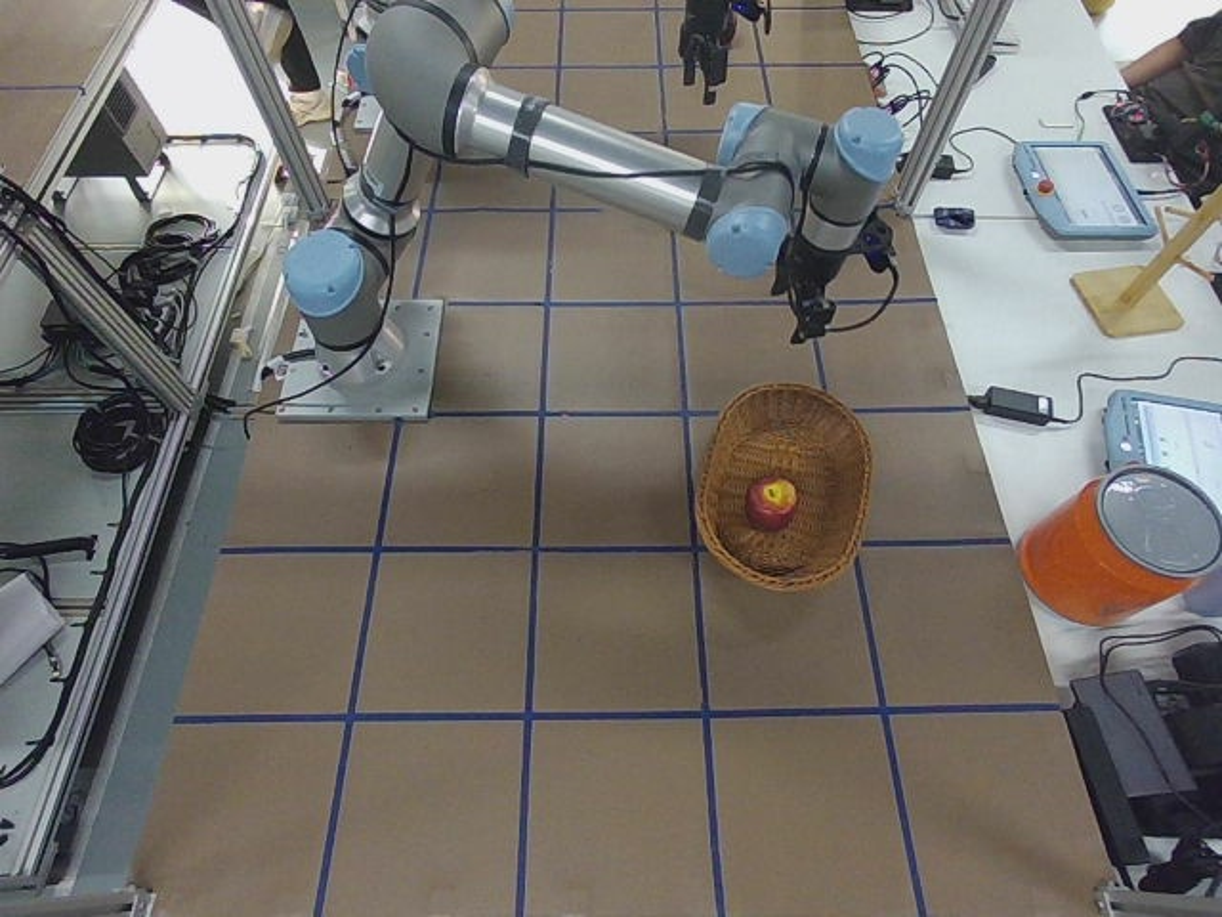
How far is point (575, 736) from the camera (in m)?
0.932
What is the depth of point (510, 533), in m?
1.078
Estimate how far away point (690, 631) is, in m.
1.004
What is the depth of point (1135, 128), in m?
1.617
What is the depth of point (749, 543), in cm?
105.2
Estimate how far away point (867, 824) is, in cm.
88.0
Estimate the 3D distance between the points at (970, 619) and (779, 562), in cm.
27.7
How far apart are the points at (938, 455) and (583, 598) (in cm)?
61.4
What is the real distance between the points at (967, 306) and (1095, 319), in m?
0.235
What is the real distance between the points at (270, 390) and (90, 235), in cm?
171.0
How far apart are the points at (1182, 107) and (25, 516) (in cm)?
309.6
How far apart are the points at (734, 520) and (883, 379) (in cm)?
39.5
